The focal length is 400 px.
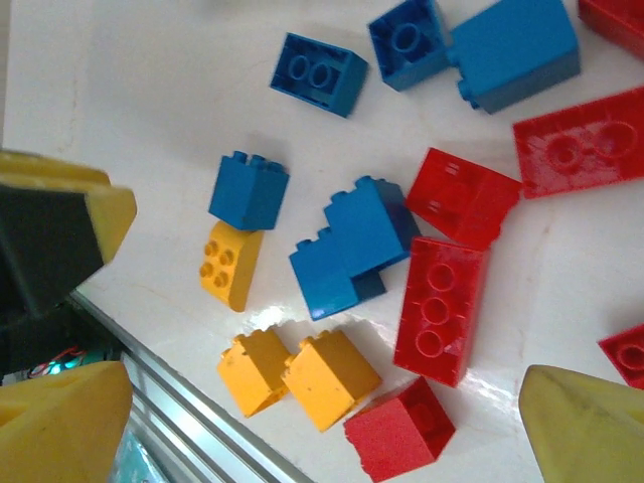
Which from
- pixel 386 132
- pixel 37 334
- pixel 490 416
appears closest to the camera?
pixel 490 416

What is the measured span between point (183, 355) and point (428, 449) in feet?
0.725

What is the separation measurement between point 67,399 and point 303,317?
184mm

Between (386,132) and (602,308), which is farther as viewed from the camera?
(386,132)

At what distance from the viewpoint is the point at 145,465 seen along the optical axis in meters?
0.354

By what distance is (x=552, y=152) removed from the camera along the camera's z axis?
152 millimetres

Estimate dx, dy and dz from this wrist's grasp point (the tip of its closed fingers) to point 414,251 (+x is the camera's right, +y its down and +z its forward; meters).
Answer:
(0.042, -0.029, 0.091)

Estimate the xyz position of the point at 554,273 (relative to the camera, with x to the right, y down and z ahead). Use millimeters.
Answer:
(103, 14, 172)

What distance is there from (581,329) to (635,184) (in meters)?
0.063

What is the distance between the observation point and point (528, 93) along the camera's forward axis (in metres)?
0.169

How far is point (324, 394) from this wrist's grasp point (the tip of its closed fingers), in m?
0.122

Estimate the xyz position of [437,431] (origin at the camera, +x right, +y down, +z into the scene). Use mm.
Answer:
(57, 92, 190)

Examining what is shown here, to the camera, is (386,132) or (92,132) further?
(92,132)

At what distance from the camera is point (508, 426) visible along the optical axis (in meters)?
0.185

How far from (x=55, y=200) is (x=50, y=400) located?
0.117 metres

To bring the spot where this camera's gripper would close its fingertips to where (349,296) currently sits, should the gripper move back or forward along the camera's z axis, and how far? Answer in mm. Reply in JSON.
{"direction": "forward", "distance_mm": 102}

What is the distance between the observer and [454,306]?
0.584ft

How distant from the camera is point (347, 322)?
0.234m

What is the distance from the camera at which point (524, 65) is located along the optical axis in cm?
14.8

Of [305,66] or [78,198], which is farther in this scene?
[305,66]

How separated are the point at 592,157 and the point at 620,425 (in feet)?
0.371

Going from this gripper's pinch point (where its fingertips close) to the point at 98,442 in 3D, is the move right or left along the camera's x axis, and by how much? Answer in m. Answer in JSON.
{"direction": "left", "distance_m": 0.049}

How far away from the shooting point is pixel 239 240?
0.848 ft

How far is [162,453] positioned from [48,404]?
0.333 m

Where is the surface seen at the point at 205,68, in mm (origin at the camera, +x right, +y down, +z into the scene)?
(-86, -130, 297)

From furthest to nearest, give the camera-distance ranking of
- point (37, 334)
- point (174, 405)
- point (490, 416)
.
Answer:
point (37, 334), point (174, 405), point (490, 416)

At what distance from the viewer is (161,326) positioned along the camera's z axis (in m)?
0.343
